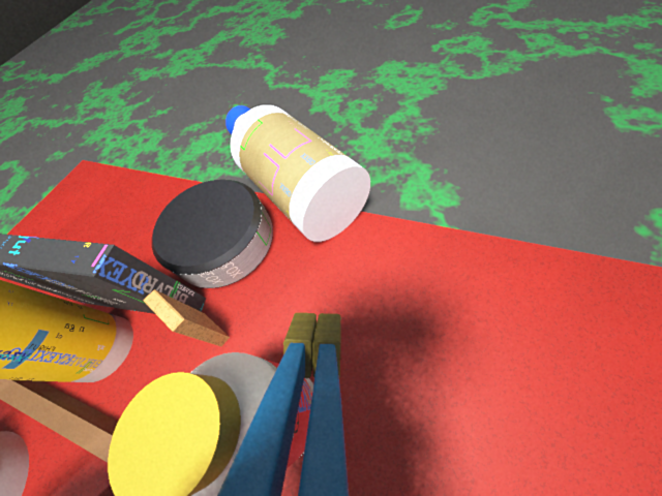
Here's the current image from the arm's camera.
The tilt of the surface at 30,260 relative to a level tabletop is 1°.
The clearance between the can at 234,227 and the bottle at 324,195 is 0.5 cm.
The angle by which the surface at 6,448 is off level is 90°.
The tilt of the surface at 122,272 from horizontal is 90°.
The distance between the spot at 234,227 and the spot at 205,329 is 6.9 cm.
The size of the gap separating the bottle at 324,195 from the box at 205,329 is 8.3 cm.
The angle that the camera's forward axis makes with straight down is 30°.
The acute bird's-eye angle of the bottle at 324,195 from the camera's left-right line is 50°.
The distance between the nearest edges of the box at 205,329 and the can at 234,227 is 1.8 cm.
